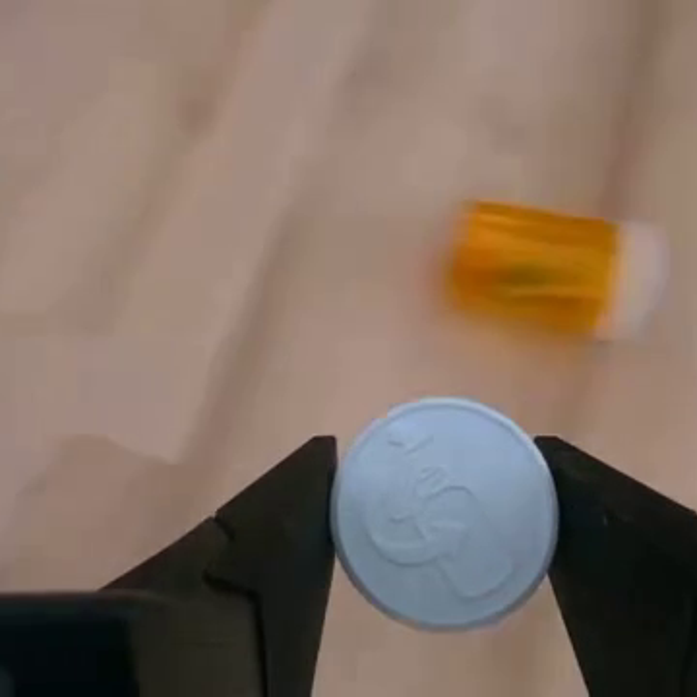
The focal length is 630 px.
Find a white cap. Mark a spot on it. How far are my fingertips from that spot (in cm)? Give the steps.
Where the fingertips would meet: pixel (446, 458), depth ≈ 10.9 cm
White cap: pixel (446, 510), depth ≈ 8.7 cm
Ahead = object depth - fingertip depth = 8.7 - 10.9 = -2.2 cm
Right of the fingertips ≈ -0.2 cm
Down from the fingertips ≈ 0.4 cm
Straight-line distance = √(ahead² + right² + down²) = √((-2.2)² + (-0.2)² + 0.4²) = 2.2 cm
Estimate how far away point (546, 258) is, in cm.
22.7
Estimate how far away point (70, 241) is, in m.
0.240
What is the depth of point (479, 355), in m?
0.245
